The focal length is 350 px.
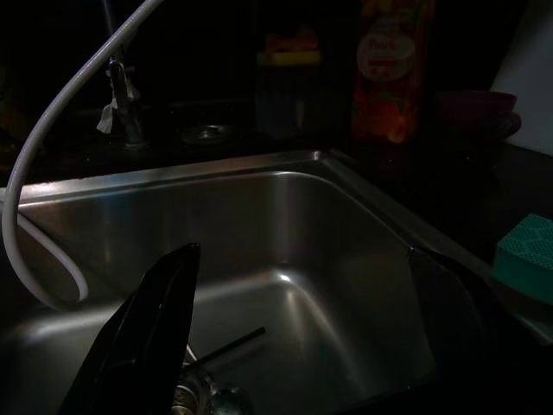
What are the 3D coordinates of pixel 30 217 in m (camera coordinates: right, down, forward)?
(-0.289, 0.020, 0.424)

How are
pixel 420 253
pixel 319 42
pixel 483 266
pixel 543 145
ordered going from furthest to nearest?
pixel 319 42 > pixel 543 145 > pixel 483 266 > pixel 420 253

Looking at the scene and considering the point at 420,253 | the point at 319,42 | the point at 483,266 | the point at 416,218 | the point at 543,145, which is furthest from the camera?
the point at 319,42

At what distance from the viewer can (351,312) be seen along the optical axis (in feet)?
1.44

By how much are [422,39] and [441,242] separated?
0.26m

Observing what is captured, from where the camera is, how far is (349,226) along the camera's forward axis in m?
0.42

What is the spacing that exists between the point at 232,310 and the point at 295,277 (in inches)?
4.12

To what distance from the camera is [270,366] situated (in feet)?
1.41

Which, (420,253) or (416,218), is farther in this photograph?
(416,218)

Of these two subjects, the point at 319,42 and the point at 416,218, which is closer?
the point at 416,218

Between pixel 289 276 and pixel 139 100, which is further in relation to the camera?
pixel 289 276

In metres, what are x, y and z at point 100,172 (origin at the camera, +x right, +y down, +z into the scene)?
(-0.219, -0.036, 0.452)

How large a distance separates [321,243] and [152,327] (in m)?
0.42

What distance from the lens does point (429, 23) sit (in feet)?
1.39

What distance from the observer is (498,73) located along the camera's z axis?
1.590 feet

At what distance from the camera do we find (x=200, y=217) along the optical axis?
1.582ft

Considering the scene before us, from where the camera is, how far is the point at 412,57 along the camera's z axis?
0.43 meters

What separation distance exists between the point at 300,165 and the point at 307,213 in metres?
0.07

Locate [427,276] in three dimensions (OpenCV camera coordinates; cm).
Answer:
(4.4, 2.1, 9.9)

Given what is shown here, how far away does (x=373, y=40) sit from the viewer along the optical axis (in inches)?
17.44

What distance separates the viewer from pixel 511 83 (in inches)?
18.40

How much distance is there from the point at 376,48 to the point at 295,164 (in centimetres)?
18.1
